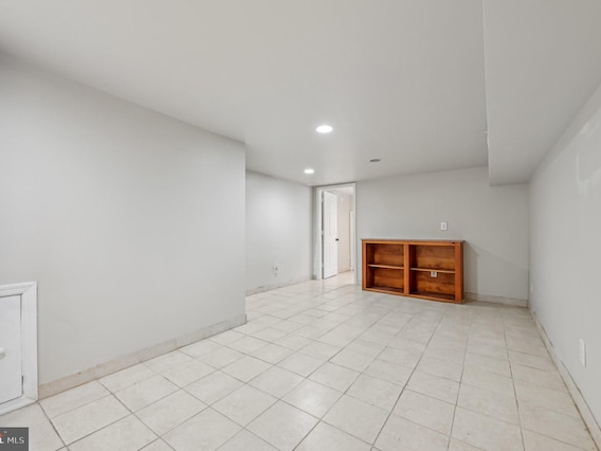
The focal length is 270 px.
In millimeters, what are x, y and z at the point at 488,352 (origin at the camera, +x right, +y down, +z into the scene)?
(1863, 1257, 2764)

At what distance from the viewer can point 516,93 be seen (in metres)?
1.64

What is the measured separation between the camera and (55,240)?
199cm

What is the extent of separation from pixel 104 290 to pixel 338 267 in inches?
247

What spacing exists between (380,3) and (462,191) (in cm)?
440

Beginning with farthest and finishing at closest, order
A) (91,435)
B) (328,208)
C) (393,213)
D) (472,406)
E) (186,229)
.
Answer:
(328,208) → (393,213) → (186,229) → (472,406) → (91,435)

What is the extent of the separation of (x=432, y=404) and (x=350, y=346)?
1.02 m

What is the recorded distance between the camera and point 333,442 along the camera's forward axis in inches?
61.3

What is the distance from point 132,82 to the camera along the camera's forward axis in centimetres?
210

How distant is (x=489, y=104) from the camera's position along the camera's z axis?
1794 mm

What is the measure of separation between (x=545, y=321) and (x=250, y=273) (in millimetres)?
4171

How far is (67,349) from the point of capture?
202 cm

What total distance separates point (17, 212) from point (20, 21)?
1.16 metres

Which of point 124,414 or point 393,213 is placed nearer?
point 124,414

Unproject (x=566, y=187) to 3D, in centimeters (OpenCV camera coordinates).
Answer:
(211, -30, 222)

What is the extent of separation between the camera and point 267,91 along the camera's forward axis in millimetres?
2245

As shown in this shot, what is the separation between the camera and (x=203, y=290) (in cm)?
305

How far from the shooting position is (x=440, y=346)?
113 inches

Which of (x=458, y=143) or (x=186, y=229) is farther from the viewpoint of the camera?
(x=458, y=143)

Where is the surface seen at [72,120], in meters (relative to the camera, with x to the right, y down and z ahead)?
(-1.77, -0.82, 2.08)

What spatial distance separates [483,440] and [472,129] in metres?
2.87

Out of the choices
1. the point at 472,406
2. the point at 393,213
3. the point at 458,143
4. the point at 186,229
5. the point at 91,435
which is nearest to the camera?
the point at 91,435
